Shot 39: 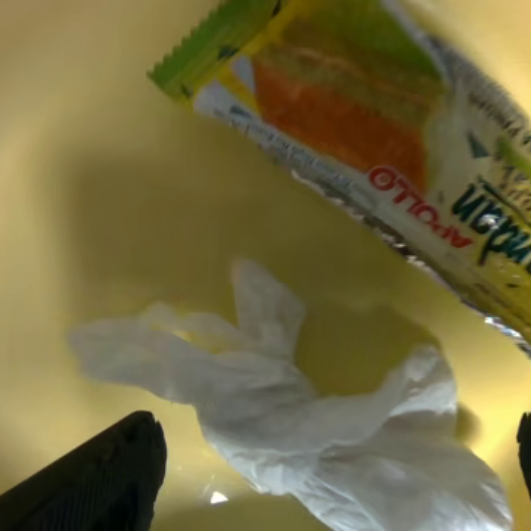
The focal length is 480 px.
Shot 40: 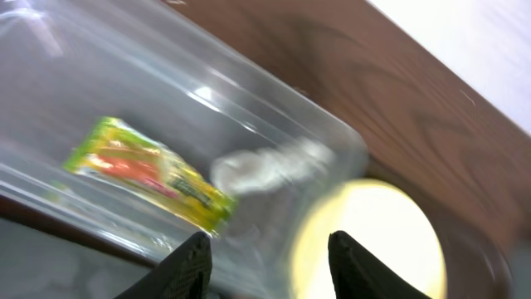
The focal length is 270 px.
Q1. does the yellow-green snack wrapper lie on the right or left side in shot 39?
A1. right

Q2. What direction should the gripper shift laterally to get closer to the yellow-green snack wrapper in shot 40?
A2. left

